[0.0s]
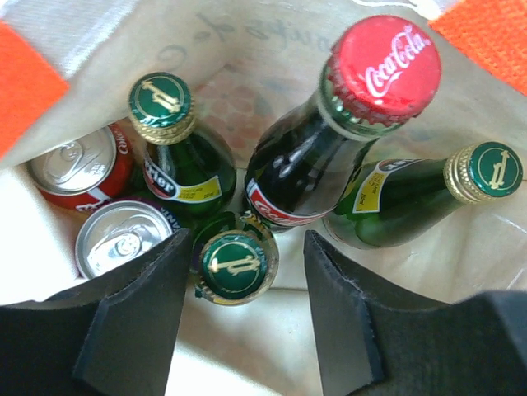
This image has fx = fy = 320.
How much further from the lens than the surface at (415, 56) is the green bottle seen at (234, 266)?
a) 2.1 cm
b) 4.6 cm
b
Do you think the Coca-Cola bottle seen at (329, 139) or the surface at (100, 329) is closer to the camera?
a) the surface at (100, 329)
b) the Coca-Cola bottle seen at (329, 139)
a
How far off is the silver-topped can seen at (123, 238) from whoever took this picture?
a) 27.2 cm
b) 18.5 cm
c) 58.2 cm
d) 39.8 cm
b
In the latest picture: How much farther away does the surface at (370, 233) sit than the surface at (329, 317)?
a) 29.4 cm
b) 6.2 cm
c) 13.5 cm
c
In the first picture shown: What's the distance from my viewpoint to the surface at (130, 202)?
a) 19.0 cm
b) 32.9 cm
a
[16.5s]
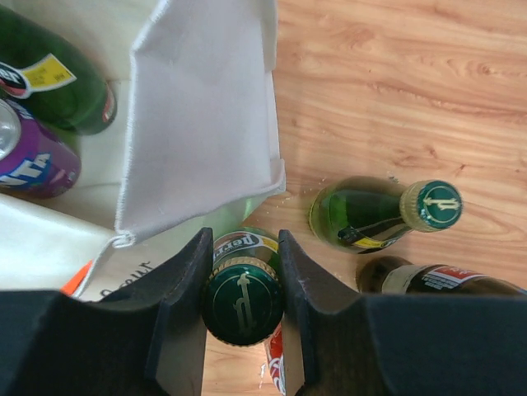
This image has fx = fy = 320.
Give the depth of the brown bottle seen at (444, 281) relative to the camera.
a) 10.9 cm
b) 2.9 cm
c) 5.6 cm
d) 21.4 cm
d
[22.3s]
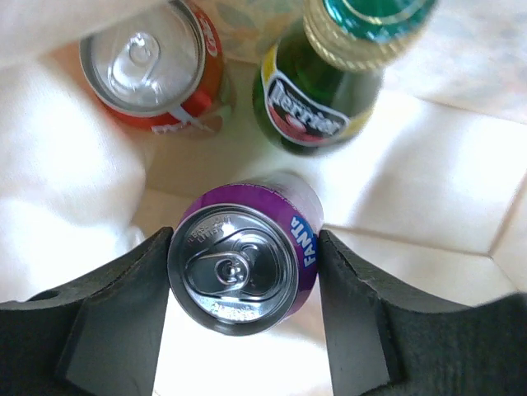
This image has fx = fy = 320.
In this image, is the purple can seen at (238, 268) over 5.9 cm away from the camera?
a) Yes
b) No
a
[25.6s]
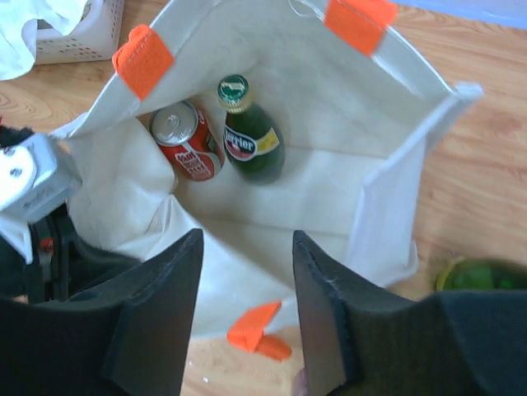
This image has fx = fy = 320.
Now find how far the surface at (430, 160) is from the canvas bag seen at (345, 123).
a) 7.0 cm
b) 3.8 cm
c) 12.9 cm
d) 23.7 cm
c
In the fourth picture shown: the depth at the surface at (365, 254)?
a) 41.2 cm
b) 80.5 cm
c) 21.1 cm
c
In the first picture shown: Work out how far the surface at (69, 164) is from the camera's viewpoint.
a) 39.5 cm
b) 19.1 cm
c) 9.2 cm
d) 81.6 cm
b
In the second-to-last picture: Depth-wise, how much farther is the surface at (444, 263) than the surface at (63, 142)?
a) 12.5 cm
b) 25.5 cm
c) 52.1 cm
a
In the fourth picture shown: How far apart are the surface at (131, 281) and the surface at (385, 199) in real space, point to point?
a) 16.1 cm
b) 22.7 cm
a
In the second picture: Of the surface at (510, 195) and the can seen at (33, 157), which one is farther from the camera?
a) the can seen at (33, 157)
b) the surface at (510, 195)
b
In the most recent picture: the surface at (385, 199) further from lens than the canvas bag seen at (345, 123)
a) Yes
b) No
b
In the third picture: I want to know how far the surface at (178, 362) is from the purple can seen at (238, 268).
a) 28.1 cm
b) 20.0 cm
b
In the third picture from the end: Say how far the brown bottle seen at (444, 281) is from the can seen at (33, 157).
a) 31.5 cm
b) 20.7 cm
a
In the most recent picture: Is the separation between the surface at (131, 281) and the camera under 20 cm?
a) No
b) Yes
b
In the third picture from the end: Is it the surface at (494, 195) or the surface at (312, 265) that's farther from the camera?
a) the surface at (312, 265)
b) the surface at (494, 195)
b
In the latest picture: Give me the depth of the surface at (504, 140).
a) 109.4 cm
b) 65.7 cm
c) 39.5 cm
c
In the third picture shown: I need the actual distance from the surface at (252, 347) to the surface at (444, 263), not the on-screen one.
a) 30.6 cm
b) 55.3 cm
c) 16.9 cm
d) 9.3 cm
c
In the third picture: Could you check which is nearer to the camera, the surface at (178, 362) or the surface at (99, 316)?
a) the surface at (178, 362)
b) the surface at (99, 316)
b
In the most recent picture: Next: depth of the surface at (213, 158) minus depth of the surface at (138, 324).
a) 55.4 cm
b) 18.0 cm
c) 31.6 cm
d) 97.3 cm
c
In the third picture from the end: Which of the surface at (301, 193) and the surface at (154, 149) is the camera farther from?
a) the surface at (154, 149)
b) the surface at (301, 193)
b
